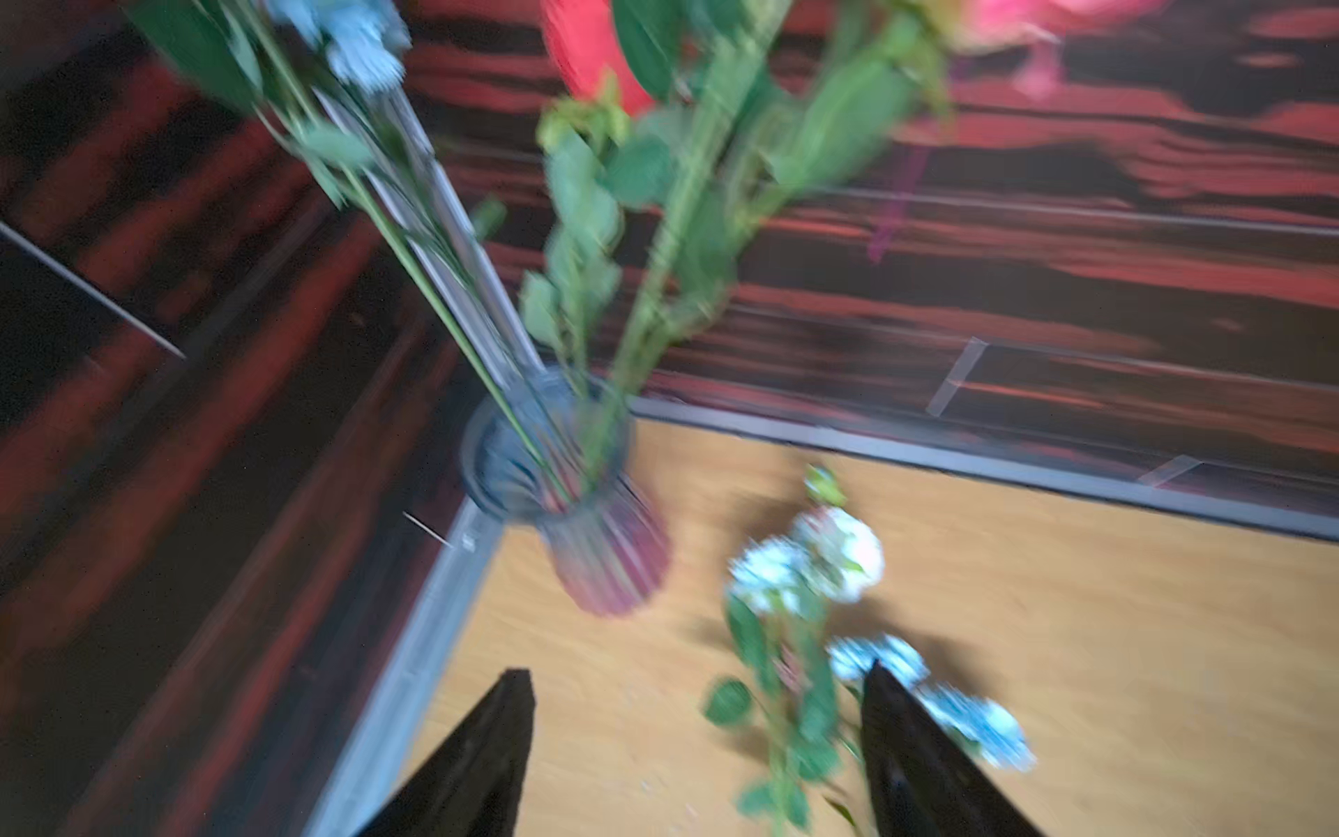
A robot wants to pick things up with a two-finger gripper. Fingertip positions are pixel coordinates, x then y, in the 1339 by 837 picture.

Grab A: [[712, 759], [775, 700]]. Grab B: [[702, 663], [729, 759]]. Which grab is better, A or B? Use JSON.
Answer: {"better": "B", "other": "slips"}

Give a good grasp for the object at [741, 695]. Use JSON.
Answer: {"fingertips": [[716, 670], [739, 741]]}

